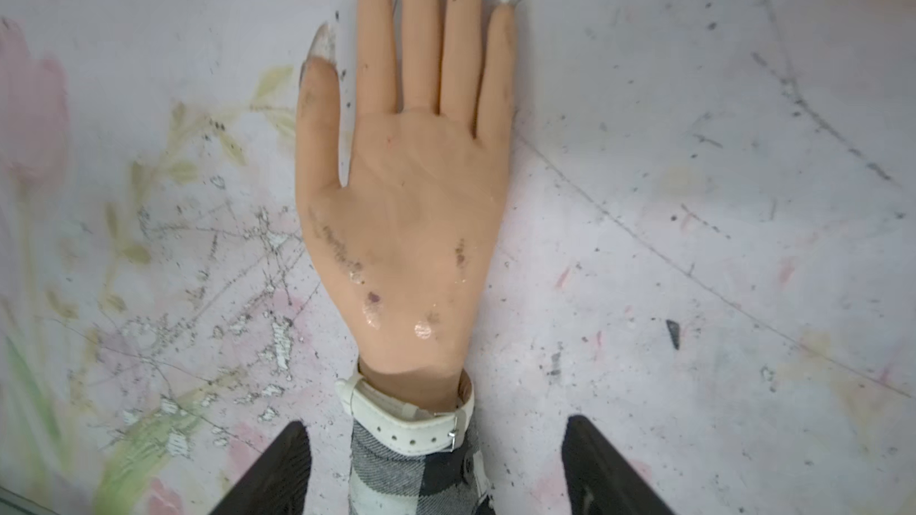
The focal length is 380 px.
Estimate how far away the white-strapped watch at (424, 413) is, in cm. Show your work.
Real size ≈ 5.2 cm
Opposite edges: (350, 415), (472, 413)
Size in the image = √((472 - 350)² + (415 - 413)²) = 122 px
Depth = focal length · real size / size in the image = 380 · 5.2 / 122 = 16.2 cm
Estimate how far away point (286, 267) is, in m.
0.224
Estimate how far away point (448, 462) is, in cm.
16.4
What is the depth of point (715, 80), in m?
0.140
